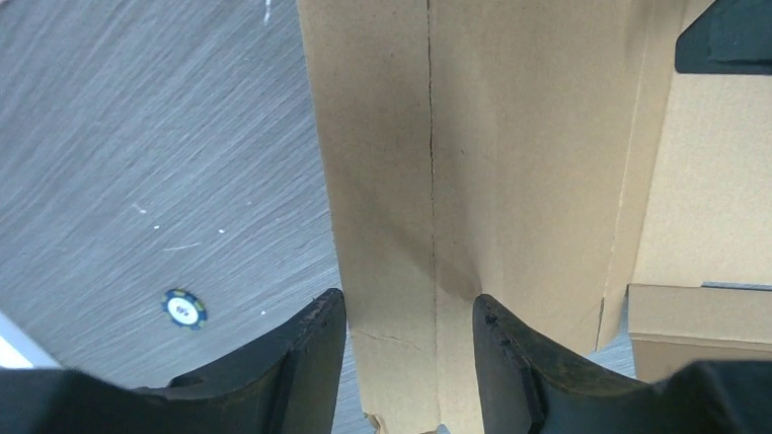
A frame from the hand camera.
Find the true width of the blue poker chip. Use centimetres.
Answer: 4.0 cm
closer to camera: the cardboard at [490, 98] or the blue poker chip?
Answer: The cardboard
